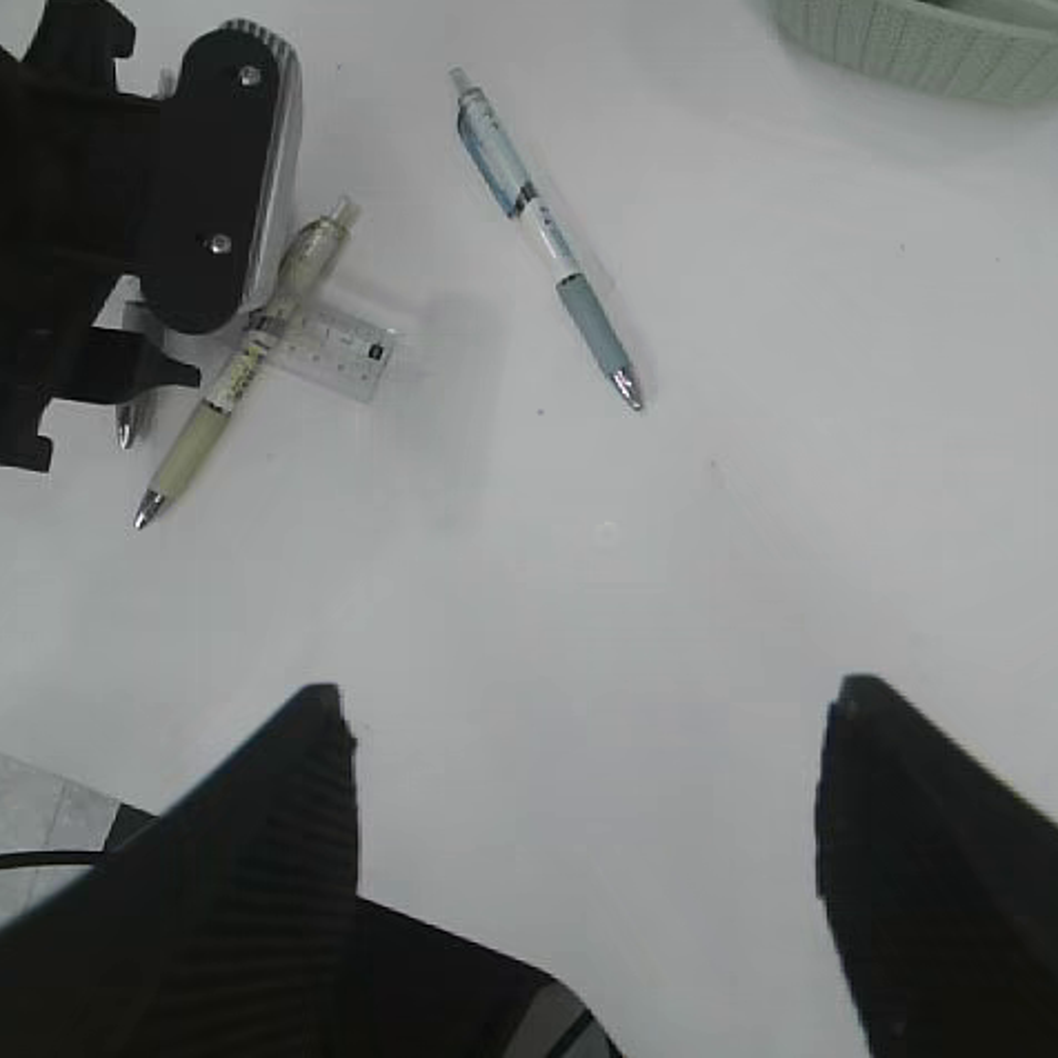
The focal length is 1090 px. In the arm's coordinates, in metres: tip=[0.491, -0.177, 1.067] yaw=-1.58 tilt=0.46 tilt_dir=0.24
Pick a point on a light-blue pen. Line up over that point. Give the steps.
Light-blue pen: at (481, 130)
Spot straight below the gripper: (656, 564)
Offset right in the image ≈ -0.068 m
Offset up in the image ≈ 0.165 m
Image right, in the arm's axes = (cos(yaw), sin(yaw)) = (cos(-1.58), sin(-1.58)) = (-0.009, -1.000)
Image up, in the arm's axes = (-sin(yaw), cos(yaw)) = (1.000, -0.009)
Move = offset right × image right + offset up × image up = -0.068 × (-0.009, -1.000) + 0.165 × (1.000, -0.009) = (0.166, 0.067) m
Target = tip + move = (0.491, -0.177) + (0.166, 0.067) = (0.657, -0.110) m
Length of the move = √(0.166² + 0.067²) = 0.179 m
Lined up before the move (within 0.02 m)? 0.179 ≥ 0.02, so no
